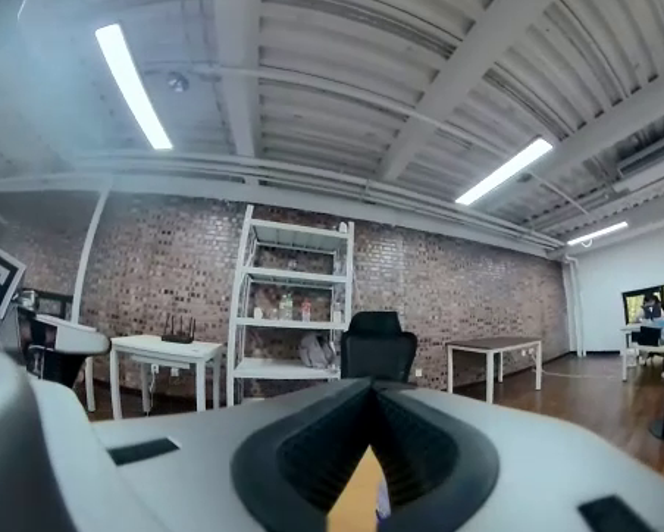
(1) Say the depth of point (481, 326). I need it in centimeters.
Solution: Roughly 294.2 cm
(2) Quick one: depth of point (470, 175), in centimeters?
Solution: Roughly 252.7 cm
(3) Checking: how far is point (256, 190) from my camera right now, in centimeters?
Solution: Roughly 274.2 cm
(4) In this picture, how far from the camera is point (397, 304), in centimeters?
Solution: Roughly 273.6 cm
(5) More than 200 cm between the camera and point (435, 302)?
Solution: Yes
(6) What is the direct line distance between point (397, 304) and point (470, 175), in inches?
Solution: Roughly 79.8 in
